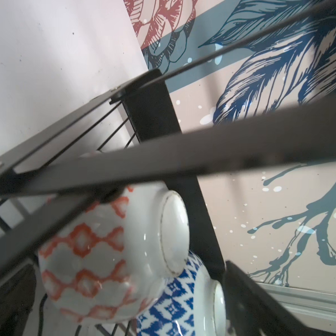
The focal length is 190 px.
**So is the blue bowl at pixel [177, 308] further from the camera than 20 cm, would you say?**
no

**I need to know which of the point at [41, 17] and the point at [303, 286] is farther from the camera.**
the point at [303, 286]

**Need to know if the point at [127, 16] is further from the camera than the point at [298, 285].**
no

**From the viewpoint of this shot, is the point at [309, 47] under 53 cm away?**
yes

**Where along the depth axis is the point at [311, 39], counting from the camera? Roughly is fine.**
31 cm

